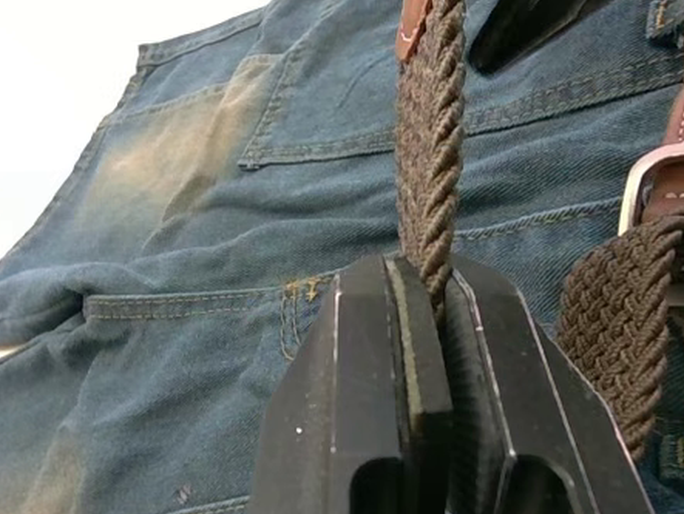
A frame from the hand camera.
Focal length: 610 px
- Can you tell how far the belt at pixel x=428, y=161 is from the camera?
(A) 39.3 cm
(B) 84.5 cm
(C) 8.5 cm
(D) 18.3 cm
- (C) 8.5 cm
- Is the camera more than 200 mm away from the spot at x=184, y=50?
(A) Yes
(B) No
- (A) Yes
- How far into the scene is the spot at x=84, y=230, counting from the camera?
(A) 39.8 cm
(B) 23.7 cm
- (A) 39.8 cm
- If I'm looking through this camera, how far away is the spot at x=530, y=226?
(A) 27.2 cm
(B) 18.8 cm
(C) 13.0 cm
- (B) 18.8 cm
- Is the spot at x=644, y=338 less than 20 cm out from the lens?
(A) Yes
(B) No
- (A) Yes
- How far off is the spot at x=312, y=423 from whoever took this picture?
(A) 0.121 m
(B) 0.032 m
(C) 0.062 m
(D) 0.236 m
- (C) 0.062 m
